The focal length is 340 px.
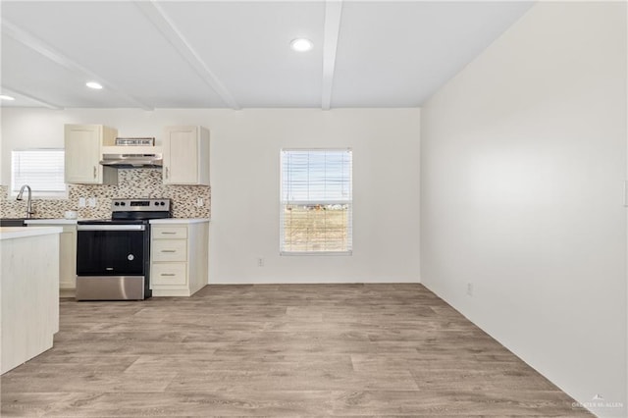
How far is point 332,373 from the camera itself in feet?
7.05

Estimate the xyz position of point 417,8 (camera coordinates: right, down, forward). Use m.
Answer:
(0.71, -1.37, 2.33)

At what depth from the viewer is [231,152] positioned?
4.75 m

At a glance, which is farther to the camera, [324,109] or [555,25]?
[324,109]

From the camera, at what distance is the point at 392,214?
475cm

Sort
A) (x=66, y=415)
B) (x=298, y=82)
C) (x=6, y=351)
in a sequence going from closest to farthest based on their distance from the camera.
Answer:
(x=66, y=415)
(x=6, y=351)
(x=298, y=82)

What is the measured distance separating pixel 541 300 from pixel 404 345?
38.0 inches

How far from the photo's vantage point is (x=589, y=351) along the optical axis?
176cm

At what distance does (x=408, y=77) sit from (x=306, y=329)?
2717 mm

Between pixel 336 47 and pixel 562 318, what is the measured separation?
248 cm

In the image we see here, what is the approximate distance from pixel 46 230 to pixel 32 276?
1.08ft

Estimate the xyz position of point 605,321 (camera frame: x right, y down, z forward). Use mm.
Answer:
(1414, 544, 1657)

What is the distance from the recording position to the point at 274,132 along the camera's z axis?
4762mm

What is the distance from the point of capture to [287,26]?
2.57 m

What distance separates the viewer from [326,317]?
3270 mm

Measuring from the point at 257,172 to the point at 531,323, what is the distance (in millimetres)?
3564

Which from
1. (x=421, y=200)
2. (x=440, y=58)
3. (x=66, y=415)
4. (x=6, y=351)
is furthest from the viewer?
(x=421, y=200)

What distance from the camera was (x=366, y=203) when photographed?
4.75 metres

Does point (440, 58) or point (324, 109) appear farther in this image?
point (324, 109)

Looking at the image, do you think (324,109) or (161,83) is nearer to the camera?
(161,83)

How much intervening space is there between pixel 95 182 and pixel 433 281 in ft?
14.5

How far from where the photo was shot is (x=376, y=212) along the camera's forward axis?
15.6 feet

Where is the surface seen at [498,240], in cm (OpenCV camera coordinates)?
(143, 25, 265)
